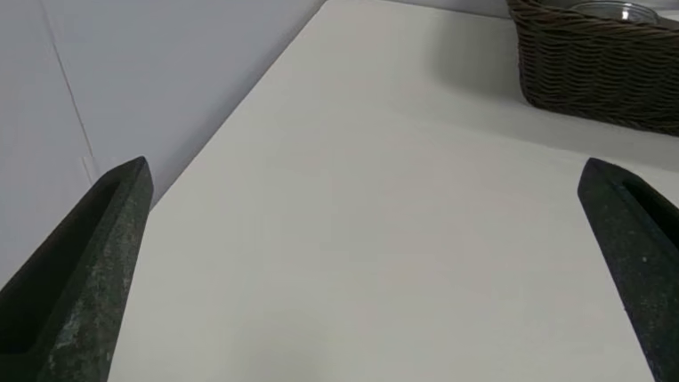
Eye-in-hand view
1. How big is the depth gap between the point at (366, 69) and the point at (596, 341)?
8.1 inches.
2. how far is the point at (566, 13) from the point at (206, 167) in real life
10.9 inches.
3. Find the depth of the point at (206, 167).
16.8 inches.
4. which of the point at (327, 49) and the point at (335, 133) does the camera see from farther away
The point at (327, 49).
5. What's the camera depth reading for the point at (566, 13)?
15.7 inches.
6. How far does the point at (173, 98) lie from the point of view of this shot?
16.1 inches.
